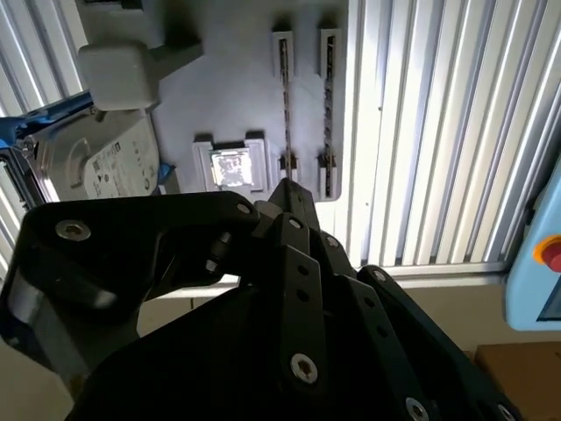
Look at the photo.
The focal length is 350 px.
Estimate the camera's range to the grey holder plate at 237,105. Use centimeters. About 30.2 cm
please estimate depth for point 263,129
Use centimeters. About 31.2 cm
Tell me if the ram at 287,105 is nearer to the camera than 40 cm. Yes
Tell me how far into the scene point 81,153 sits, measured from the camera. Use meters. About 0.206 m
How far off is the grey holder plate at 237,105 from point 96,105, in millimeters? About 149 mm
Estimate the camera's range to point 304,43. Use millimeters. About 276 mm
